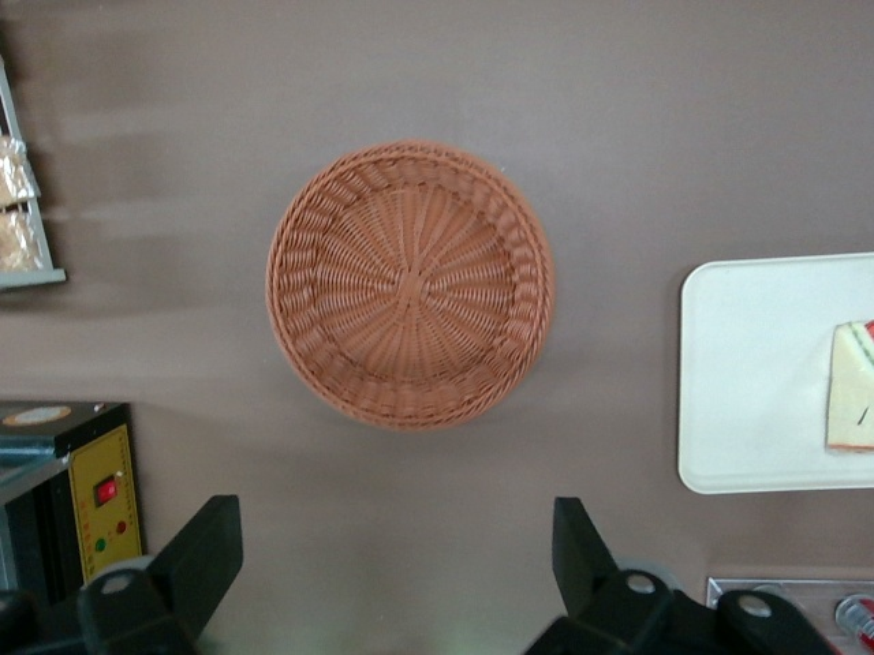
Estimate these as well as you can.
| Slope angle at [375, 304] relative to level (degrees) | 1 |
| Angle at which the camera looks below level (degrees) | 80 |
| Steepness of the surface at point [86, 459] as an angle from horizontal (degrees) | 90 |
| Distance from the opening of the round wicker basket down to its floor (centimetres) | 4.8 |
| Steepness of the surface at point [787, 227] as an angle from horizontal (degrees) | 0 |
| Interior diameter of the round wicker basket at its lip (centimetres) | 27.5 |
